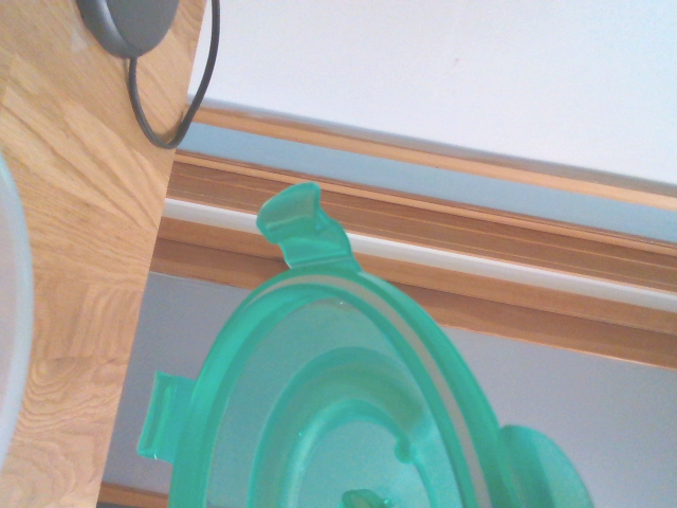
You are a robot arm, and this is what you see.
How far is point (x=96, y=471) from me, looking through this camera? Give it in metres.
0.557
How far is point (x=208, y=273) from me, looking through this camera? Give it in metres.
2.261
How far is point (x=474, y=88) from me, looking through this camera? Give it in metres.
0.807
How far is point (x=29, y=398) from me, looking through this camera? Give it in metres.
0.400
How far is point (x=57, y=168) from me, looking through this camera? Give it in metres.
0.381
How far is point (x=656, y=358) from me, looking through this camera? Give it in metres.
2.823
